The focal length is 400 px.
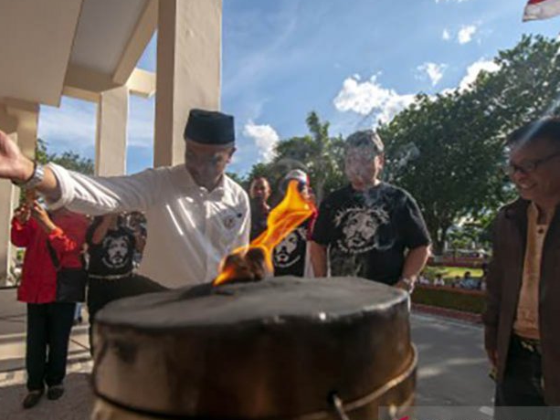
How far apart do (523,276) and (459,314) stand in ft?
35.1

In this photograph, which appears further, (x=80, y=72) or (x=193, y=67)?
(x=80, y=72)

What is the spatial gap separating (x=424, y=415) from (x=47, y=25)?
7.28 meters

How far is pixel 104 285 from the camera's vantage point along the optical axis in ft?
12.5

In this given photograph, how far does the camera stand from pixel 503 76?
1899 centimetres

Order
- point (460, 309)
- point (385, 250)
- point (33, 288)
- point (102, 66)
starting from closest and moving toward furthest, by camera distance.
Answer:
1. point (385, 250)
2. point (33, 288)
3. point (102, 66)
4. point (460, 309)

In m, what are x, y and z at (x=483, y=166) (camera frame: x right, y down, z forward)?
(9.78, -2.08, 19.48)

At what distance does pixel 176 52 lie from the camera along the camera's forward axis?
3900 mm

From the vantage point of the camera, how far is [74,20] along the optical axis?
5.82 metres

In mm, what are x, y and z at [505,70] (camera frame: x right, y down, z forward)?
(10542, -6515, 18976)

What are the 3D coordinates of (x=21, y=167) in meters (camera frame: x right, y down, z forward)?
(-0.97, -0.16, 1.46)

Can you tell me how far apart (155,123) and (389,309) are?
143 inches

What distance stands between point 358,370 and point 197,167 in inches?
59.0

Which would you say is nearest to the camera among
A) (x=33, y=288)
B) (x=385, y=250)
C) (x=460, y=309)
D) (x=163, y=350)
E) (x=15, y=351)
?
(x=163, y=350)

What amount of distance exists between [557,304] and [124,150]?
8233 millimetres

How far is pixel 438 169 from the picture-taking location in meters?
21.2

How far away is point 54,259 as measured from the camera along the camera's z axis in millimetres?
3535

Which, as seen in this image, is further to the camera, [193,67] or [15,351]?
[15,351]

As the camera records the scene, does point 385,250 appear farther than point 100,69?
No

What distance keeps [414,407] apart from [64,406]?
328cm

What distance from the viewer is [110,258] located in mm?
3817

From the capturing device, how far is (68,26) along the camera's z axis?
5955 mm

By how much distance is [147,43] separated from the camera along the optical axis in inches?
271
